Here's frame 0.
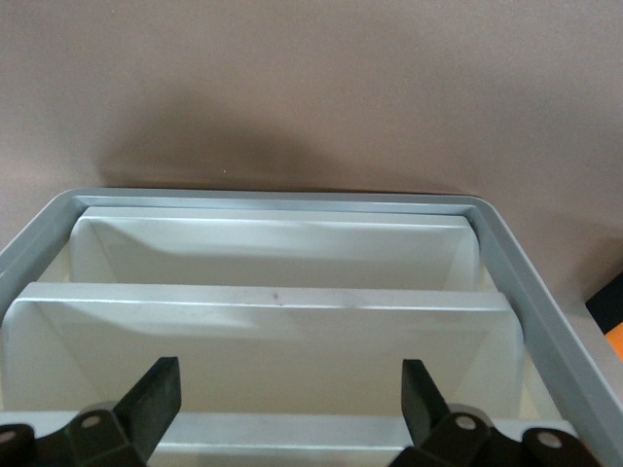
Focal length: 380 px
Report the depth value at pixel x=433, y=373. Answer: Approximately 214 mm.
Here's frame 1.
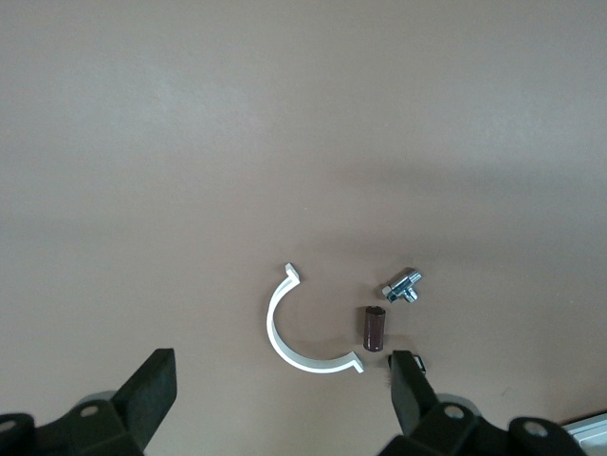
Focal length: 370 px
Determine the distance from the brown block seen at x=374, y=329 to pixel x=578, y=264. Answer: Approximately 317 mm.
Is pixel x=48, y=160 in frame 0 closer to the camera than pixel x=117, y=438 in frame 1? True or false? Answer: False.
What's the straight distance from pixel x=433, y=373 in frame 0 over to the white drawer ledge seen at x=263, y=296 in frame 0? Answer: Approximately 107 mm.
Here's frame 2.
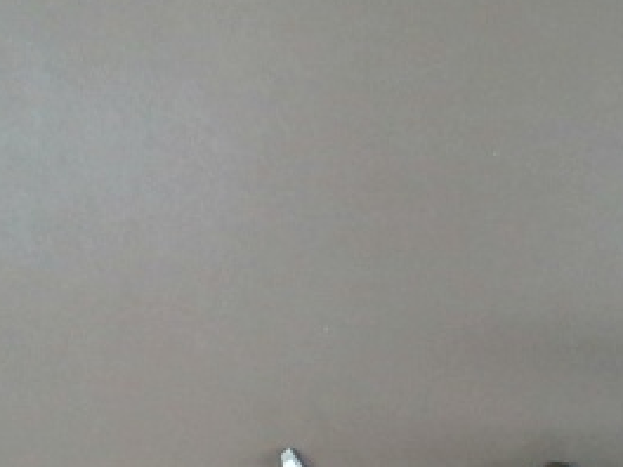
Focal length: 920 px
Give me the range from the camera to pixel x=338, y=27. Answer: Approximately 592 mm.
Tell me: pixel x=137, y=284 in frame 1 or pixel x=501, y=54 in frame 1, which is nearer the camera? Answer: Pixel x=501, y=54 in frame 1.
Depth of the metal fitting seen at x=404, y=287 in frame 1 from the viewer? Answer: Approximately 527 mm.
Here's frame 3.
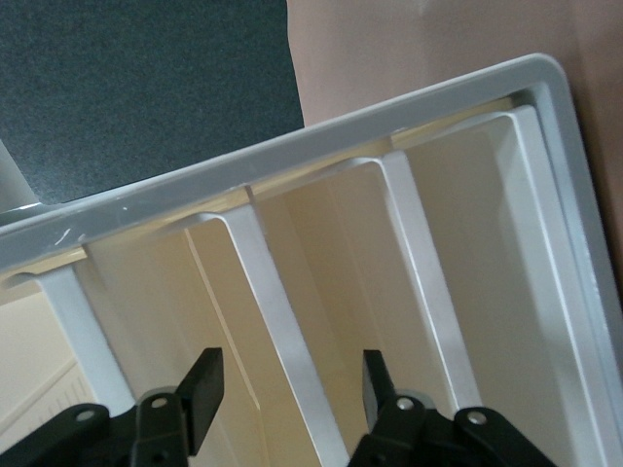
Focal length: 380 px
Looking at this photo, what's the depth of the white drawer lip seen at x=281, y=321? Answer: Approximately 151 mm.
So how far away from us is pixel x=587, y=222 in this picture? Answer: Approximately 171 mm.
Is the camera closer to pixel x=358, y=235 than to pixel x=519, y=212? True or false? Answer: False.
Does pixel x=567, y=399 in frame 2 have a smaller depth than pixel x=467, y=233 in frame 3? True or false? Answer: False.
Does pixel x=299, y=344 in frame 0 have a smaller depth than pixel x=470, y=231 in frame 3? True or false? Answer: True.
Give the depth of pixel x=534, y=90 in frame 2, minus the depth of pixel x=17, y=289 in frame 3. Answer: 437 mm.
